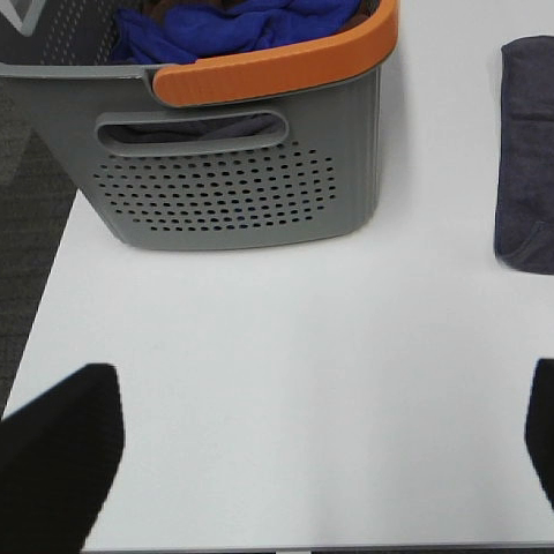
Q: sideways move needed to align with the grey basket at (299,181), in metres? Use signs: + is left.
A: 0.013
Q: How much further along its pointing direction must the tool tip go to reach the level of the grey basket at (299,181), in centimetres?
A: 29.4
